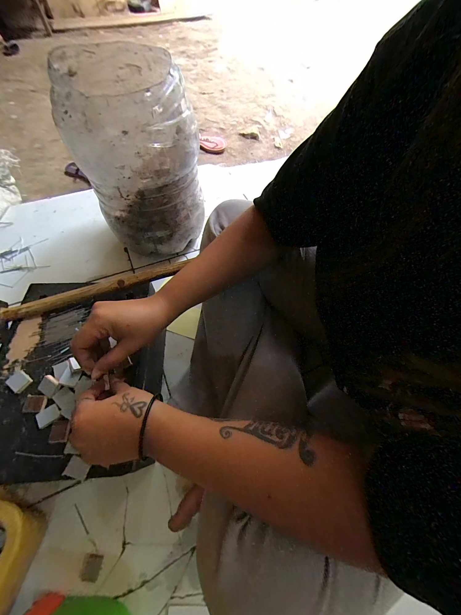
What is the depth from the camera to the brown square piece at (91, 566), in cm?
31.1
